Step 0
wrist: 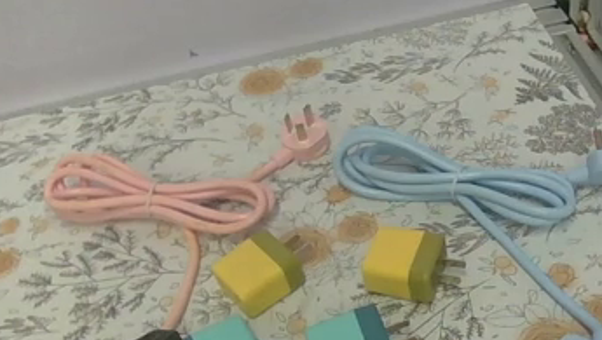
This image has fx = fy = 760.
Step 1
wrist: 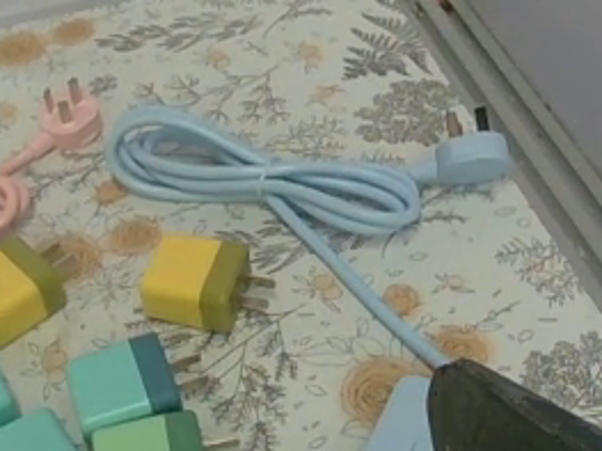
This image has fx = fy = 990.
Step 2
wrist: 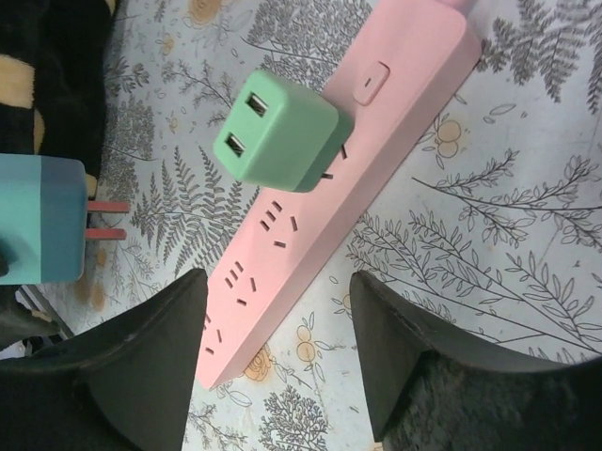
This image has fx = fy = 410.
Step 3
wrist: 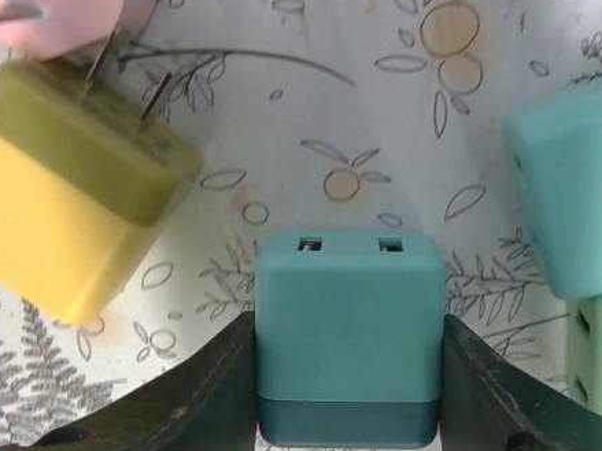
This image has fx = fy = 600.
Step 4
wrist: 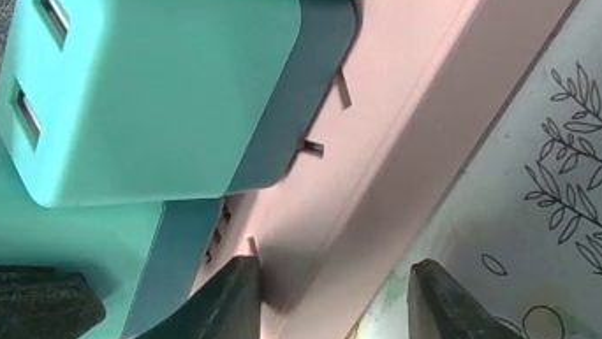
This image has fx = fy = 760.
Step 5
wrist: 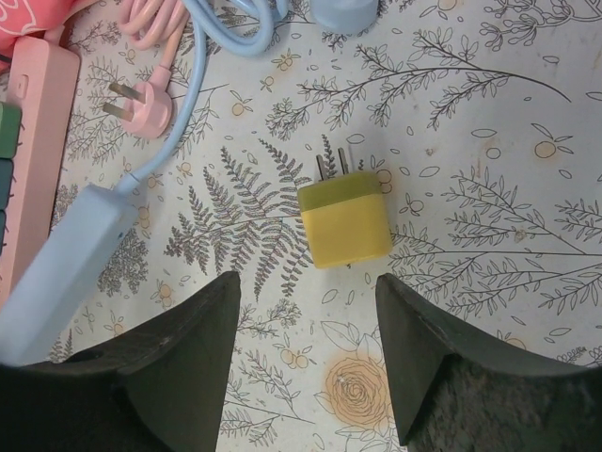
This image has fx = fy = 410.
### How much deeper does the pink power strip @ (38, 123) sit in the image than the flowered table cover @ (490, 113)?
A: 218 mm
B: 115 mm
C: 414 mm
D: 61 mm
B

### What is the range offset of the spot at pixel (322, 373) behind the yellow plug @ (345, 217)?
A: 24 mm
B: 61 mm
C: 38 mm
C

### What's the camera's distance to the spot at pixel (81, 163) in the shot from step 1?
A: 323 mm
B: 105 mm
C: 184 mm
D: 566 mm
D

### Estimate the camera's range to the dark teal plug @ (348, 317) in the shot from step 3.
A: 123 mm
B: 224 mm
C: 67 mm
A

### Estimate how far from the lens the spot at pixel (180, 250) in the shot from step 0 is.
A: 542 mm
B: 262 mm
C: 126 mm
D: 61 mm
A

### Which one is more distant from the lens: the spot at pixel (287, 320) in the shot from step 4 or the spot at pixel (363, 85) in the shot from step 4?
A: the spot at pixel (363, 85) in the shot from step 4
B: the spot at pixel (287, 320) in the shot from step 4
B

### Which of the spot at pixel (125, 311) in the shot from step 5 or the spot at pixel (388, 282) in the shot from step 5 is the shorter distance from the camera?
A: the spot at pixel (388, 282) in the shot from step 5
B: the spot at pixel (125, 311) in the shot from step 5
A

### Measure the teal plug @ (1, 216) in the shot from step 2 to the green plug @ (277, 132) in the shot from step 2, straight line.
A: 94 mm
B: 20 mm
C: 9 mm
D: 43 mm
A

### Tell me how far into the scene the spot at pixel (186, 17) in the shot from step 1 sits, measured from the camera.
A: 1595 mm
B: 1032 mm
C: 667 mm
C

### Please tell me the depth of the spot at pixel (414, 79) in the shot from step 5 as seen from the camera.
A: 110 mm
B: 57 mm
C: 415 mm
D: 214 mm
D

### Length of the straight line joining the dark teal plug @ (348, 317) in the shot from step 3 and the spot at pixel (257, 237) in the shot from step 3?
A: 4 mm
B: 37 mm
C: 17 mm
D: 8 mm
B

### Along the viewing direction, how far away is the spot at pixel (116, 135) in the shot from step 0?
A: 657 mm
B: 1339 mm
A

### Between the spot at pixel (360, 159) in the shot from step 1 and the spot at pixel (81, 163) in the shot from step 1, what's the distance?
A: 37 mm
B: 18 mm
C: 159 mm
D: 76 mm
C

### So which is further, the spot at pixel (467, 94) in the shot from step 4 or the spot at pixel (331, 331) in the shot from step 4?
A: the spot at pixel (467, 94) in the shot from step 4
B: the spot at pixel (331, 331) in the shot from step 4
B

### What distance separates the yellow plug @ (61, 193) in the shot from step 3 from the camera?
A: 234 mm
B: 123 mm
B

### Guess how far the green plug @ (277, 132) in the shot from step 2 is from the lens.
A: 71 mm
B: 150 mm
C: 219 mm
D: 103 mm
B

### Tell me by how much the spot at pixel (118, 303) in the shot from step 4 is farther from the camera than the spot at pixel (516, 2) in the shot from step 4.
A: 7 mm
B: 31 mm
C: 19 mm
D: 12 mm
B

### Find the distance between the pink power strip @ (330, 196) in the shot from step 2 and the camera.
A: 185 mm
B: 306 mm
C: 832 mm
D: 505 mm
A

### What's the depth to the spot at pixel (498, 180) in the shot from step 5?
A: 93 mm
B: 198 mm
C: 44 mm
B

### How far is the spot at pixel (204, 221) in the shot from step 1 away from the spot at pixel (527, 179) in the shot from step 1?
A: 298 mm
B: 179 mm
B

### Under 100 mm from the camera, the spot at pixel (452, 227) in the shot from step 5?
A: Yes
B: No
B

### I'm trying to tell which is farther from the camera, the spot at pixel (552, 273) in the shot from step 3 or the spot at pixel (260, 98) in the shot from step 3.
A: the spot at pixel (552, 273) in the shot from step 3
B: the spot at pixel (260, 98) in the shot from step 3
B

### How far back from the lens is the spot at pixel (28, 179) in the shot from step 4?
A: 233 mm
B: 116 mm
B

